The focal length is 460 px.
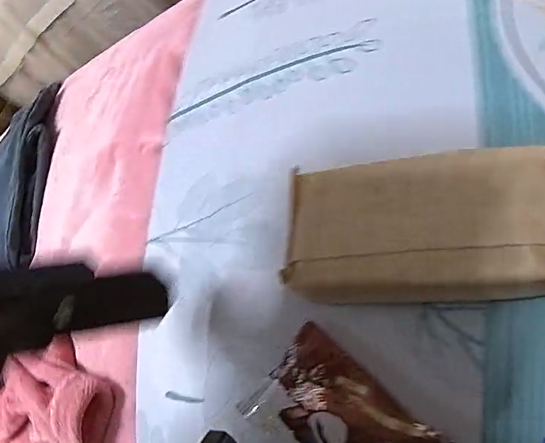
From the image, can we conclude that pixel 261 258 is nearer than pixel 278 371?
No

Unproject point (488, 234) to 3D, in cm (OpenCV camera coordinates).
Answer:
(7.4, 0.3, 14.4)

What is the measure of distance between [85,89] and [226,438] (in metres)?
0.82

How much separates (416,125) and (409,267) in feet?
0.23

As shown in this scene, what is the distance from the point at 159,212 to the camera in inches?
11.31

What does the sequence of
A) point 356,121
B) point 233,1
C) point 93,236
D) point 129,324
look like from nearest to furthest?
point 129,324, point 356,121, point 233,1, point 93,236

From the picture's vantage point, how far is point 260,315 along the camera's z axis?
0.697ft

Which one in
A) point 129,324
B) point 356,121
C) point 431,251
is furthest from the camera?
point 356,121

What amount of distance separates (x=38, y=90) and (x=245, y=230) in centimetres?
183.0

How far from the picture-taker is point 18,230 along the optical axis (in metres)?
0.75

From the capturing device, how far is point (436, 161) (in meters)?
0.17

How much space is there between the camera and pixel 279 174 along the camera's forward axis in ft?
0.76

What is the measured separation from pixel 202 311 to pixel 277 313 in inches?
1.98

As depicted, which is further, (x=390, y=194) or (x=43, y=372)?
(x=43, y=372)

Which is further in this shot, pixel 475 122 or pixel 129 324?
pixel 475 122

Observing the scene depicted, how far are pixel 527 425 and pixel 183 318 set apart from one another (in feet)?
0.60

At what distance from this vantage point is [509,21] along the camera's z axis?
183 mm

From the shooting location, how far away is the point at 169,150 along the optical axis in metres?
0.30

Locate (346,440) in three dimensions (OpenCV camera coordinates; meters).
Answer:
(0.025, 0.080, 0.152)

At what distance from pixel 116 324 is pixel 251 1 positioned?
26.5 cm

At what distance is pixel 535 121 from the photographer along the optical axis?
16.1 cm

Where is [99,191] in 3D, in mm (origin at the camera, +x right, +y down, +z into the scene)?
(-250, -51, 621)

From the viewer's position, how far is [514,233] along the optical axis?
139mm
